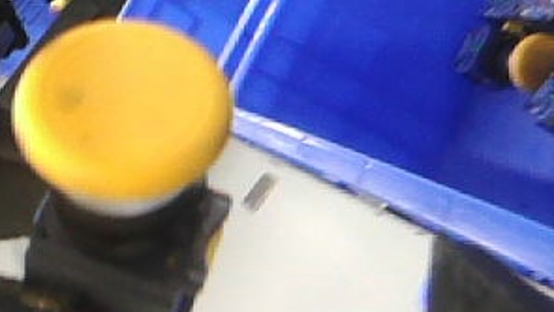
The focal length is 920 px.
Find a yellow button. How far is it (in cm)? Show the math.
Position in the image: (123, 108)
Endpoints: (14, 110), (231, 110)
Span in pixels = 231 − 14 = 217 px
True span ≈ 3.7 cm
Depth = focal length × true span ÷ span in pixels = 920 × 3.7 ÷ 217 = 15.7 cm
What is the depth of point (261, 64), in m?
0.61
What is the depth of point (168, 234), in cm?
18.6
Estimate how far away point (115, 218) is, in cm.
16.8
